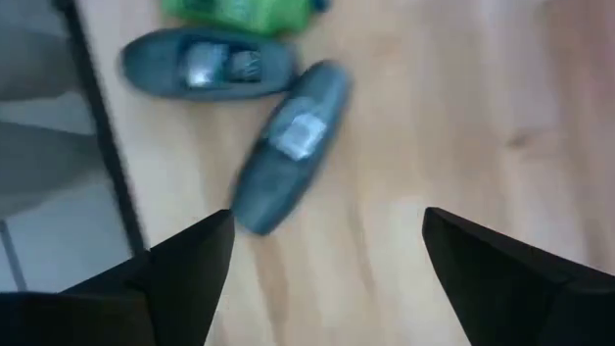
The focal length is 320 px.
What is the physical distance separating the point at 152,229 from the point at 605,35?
1.095 ft

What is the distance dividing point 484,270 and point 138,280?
77 millimetres

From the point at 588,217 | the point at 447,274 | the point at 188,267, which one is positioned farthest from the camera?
the point at 588,217

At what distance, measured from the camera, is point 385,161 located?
8.25 inches

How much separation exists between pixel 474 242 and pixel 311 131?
0.402 ft

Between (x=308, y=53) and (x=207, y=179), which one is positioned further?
(x=207, y=179)

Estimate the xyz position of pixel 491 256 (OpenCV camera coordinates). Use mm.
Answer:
(43, 20, 75)

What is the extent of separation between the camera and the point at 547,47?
0.17 meters

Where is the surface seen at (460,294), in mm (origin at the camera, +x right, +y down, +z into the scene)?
(42, 33, 88)

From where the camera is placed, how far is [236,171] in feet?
0.79

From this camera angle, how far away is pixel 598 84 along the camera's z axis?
0.558 ft

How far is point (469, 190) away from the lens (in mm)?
199

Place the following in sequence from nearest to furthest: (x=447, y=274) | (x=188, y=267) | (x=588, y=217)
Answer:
(x=188, y=267) → (x=447, y=274) → (x=588, y=217)

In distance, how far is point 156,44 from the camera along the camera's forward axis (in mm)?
187

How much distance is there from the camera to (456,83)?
188 mm

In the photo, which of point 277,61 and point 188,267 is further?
point 277,61

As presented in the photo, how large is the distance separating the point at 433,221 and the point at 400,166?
11.0 centimetres

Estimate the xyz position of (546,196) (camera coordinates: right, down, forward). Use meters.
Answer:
(0.140, 0.014, 0.186)

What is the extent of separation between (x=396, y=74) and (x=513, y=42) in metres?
0.07

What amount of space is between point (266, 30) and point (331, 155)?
0.291ft

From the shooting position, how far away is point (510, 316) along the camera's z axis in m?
0.07

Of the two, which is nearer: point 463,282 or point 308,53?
point 463,282

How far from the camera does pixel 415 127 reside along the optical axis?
0.20 metres
